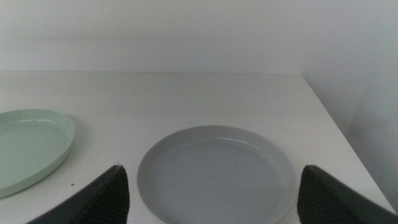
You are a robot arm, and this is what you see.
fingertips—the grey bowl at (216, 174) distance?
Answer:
9.5 inches.
